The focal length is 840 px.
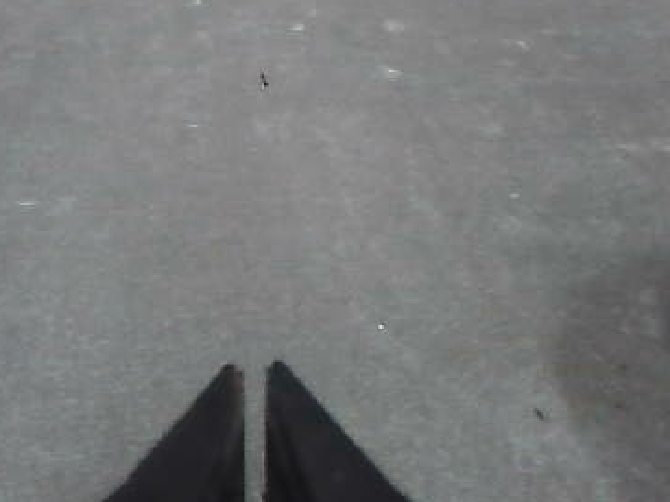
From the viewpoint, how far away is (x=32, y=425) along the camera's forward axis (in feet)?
0.851

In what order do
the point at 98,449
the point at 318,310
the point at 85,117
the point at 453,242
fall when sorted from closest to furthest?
the point at 98,449, the point at 318,310, the point at 453,242, the point at 85,117

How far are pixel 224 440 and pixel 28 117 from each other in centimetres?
35.7

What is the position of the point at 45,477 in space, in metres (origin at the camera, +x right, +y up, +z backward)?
(-0.085, -0.066, -0.245)

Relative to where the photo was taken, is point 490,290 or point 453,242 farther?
point 453,242

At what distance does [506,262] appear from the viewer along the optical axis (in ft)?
1.152

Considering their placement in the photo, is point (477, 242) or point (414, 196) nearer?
point (477, 242)

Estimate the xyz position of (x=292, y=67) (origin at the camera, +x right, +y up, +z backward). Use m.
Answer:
(-0.025, 0.109, -0.488)

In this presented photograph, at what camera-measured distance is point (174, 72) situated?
46.8 centimetres

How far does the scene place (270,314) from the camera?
0.311 metres

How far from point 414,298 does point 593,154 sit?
15.9cm

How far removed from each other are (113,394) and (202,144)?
0.166m

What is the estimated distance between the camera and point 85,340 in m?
0.291

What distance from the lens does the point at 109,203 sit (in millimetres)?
359

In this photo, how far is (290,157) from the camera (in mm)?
403

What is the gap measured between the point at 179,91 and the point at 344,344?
20.9 centimetres

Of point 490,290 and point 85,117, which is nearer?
point 490,290

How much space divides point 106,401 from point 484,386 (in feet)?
0.414

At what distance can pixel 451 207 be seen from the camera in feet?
1.250

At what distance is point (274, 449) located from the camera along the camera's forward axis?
101 mm

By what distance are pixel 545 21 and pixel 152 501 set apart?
54.9 centimetres

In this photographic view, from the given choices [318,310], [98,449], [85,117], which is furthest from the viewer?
[85,117]

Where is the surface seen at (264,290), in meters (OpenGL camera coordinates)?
(-0.027, -0.015, -0.322)
